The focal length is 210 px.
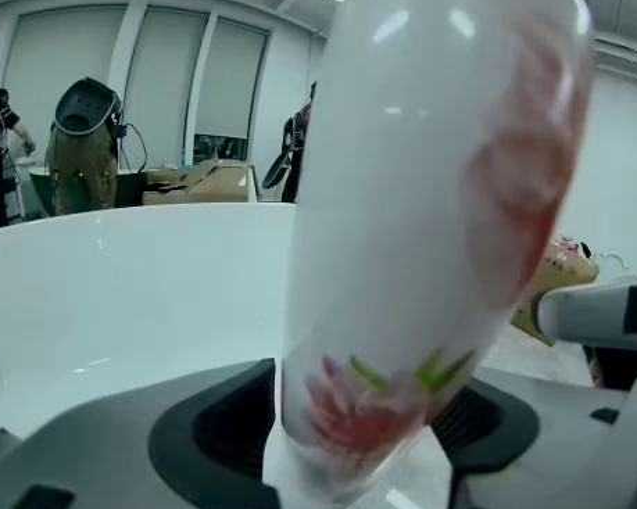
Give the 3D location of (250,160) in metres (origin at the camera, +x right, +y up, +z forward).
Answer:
(-1.034, 1.390, 2.968)

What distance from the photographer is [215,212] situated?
66.9 centimetres

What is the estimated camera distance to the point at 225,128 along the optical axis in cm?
269.1

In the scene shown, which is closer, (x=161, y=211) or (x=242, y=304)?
(x=161, y=211)

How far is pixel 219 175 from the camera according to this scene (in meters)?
1.506

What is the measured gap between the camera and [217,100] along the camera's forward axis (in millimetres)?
2436

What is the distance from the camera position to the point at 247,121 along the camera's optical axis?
281.0 centimetres

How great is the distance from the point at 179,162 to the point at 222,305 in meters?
2.751

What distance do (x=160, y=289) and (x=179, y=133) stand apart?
276.8 cm

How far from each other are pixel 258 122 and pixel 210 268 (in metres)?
2.920

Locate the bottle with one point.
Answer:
[423,180]

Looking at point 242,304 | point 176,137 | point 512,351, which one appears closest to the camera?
point 242,304

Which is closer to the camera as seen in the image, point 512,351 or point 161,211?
point 161,211

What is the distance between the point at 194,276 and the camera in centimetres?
65.7

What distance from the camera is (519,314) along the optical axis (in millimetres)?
1122

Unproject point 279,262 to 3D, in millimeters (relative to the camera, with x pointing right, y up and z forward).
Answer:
(-141, -30, 763)

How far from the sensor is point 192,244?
64.0cm

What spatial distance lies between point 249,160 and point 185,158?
897 mm
